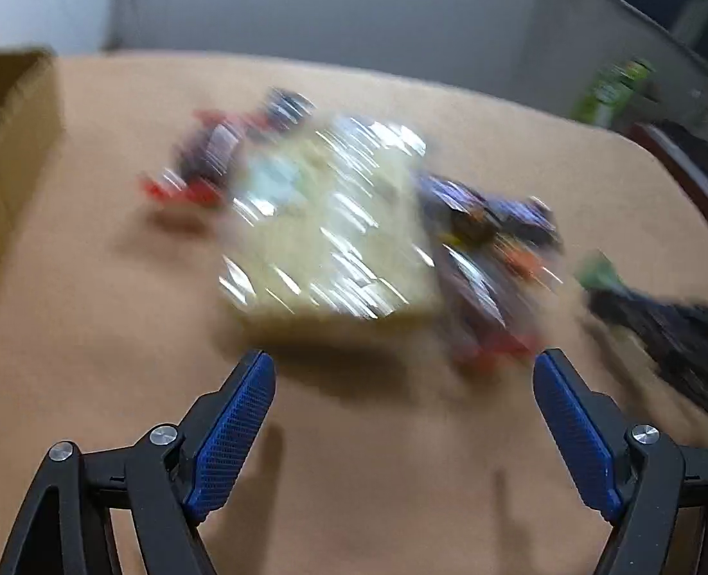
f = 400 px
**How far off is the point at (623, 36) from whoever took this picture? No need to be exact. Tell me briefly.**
Estimated at 26 in.

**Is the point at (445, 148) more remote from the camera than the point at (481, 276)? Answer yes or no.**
yes

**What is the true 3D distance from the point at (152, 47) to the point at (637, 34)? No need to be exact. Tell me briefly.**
About 44 in.

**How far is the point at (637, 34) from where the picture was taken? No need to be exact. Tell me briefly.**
Depth: 25 in.

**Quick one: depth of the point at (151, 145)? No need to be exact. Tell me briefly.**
The depth is 8 in.

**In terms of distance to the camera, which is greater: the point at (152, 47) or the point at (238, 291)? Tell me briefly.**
The point at (152, 47) is farther.

